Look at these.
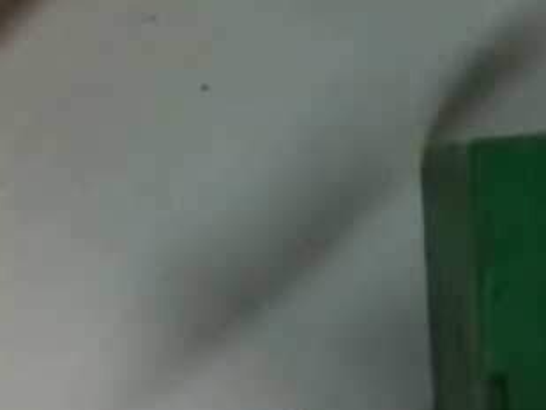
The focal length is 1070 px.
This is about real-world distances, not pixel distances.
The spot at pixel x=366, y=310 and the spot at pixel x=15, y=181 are 5 cm apart.
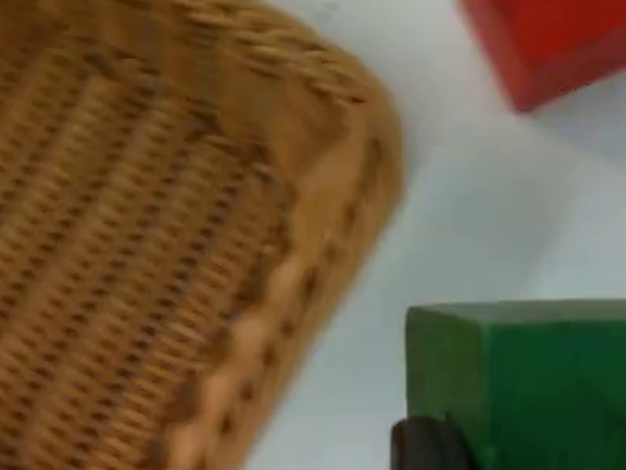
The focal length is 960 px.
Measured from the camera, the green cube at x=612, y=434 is 10 cm away.
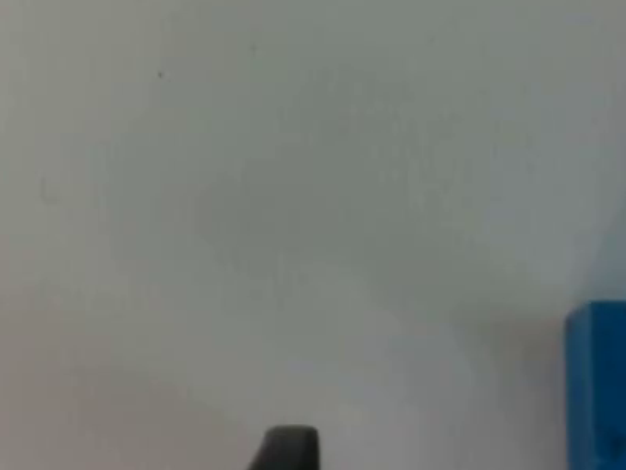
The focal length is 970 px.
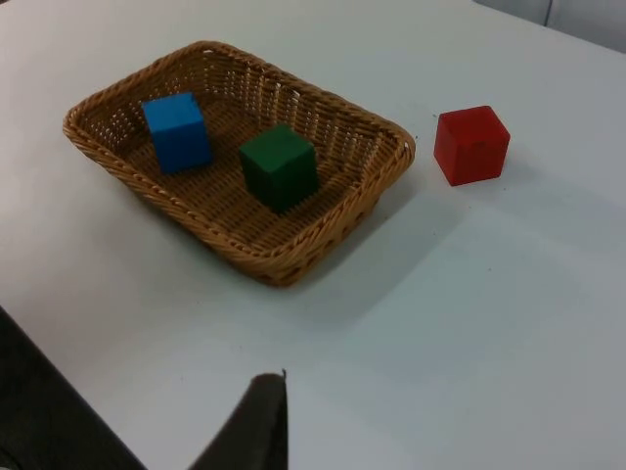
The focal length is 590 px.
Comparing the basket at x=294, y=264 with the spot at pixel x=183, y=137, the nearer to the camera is the basket at x=294, y=264.
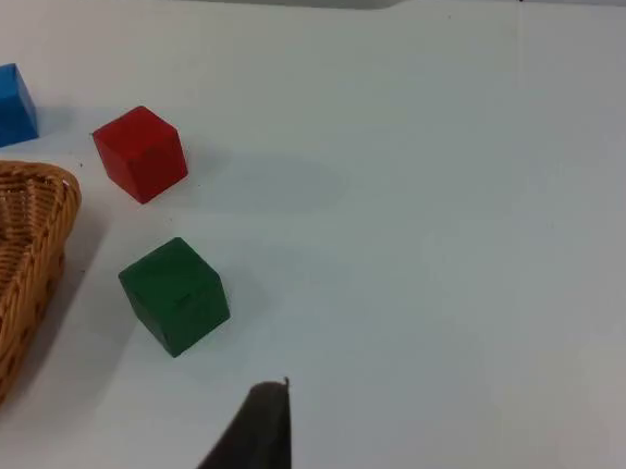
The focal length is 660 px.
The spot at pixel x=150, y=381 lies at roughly 44 cm from the camera.
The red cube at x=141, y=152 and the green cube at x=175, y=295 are 14 cm apart.
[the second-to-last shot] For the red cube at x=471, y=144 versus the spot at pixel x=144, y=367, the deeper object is the red cube at x=471, y=144.
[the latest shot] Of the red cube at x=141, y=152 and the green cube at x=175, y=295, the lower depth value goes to the green cube.
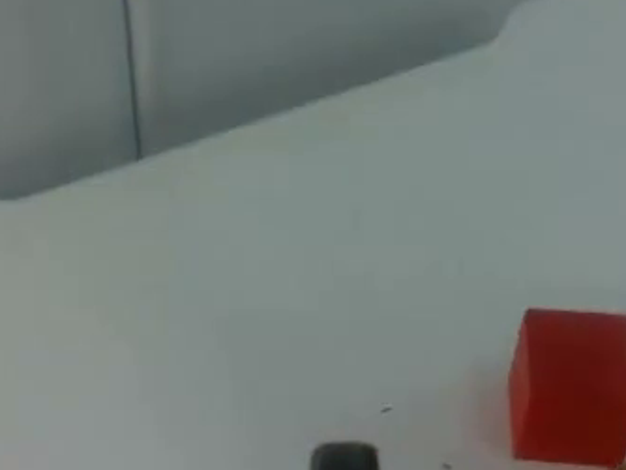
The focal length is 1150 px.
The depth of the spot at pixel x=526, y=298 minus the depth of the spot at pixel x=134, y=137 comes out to -10 cm.
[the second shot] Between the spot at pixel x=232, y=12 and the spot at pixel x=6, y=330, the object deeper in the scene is the spot at pixel x=6, y=330.
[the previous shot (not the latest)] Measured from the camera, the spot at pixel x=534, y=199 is 53 cm away.
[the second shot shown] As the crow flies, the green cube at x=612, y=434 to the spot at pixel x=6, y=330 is 27 cm.
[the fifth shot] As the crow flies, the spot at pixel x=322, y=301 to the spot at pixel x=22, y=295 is 19 cm.
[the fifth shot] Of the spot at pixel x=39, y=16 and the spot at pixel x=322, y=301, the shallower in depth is the spot at pixel x=322, y=301.
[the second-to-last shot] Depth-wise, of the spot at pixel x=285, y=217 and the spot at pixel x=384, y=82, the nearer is the spot at pixel x=285, y=217.
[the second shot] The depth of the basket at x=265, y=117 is 31 cm.
